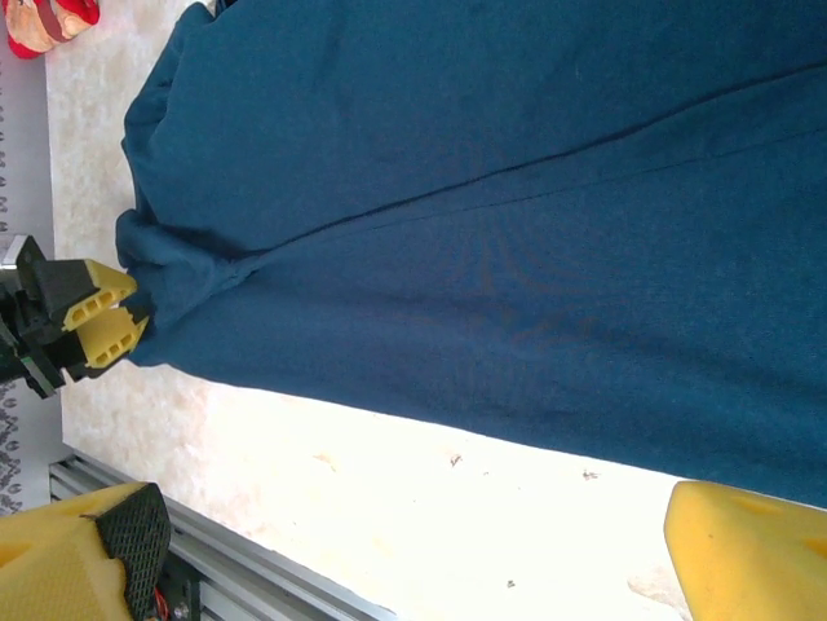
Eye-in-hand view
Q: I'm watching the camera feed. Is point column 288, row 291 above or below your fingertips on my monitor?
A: Point column 288, row 291 appears above the fingertips in the picture.
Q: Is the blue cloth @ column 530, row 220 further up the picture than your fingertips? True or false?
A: True.
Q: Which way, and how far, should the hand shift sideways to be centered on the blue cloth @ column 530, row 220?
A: About 5.4 cm right, I think.
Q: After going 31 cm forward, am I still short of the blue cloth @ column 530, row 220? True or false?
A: False
